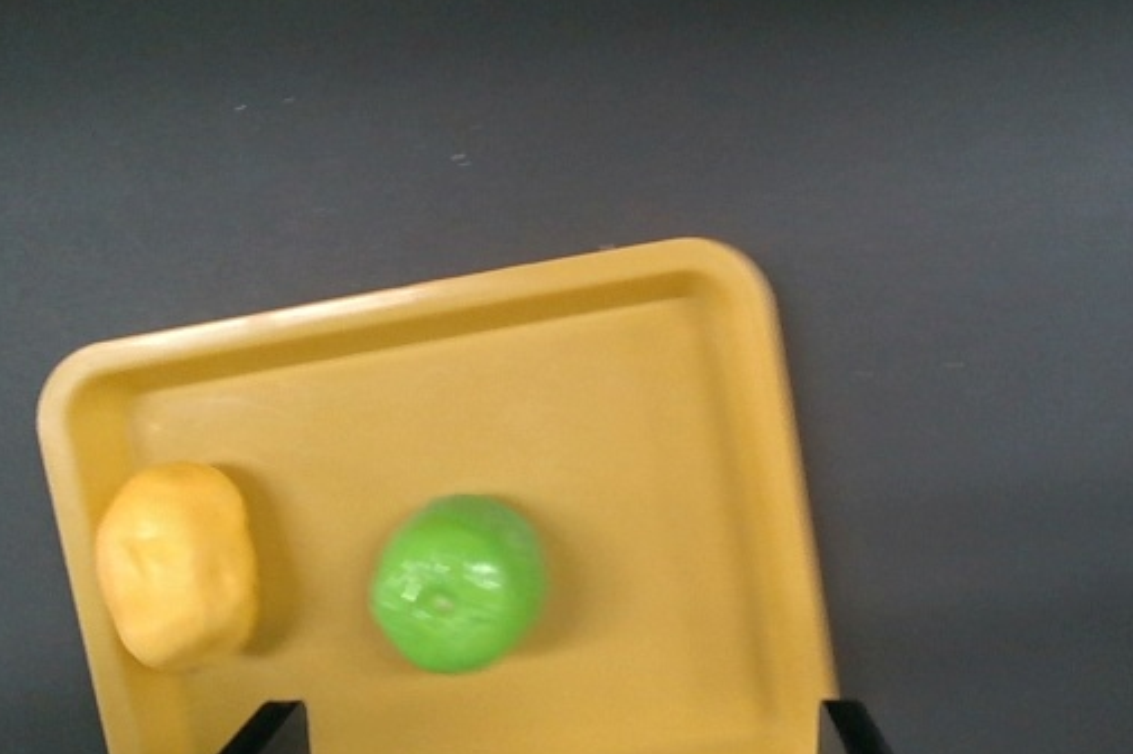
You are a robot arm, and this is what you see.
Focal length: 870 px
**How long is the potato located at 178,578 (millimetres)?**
Maybe 87 mm.

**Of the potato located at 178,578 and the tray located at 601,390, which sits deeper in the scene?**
The tray sits farther back.

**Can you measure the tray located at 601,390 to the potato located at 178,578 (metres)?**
Roughly 0.199 m in a straight line.

